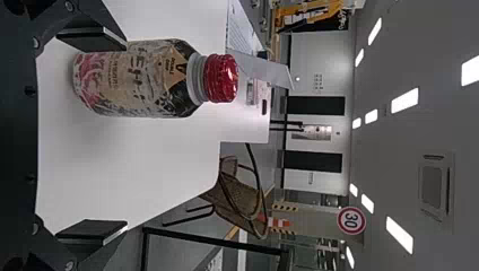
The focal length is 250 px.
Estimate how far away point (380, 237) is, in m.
5.22
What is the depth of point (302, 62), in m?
8.52
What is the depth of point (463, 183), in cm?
271.0
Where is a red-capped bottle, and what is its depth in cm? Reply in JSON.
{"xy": [154, 81], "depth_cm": 17.9}
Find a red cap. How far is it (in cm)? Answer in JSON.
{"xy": [220, 76], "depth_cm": 18.0}
